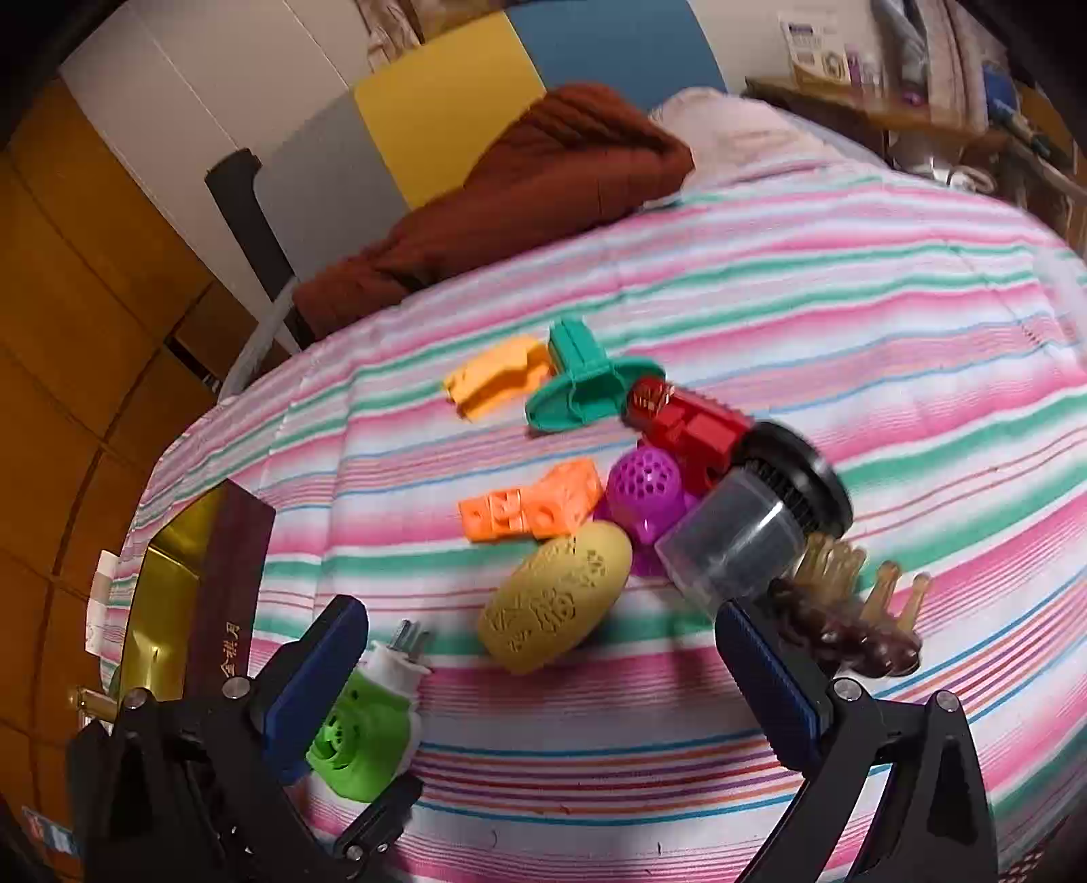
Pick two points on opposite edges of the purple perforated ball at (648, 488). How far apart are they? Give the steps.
True size ≈ 3.4 cm
Endpoints: (616, 521), (676, 462)
Apparent size = sqrt((676 - 616)^2 + (521 - 462)^2) = 84 px
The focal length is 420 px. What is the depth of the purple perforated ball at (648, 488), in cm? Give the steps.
Distance from the camera = focal length * true size / apparent size = 420 * 3.4 / 84 = 17.0 cm
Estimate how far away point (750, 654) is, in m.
0.086
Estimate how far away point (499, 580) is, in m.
0.200
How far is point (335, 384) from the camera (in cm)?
37.8
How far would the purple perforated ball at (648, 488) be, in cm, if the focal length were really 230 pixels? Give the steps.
Distance from the camera = focal length * true size / apparent size = 230 * 3.4 / 84 = 9.3 cm
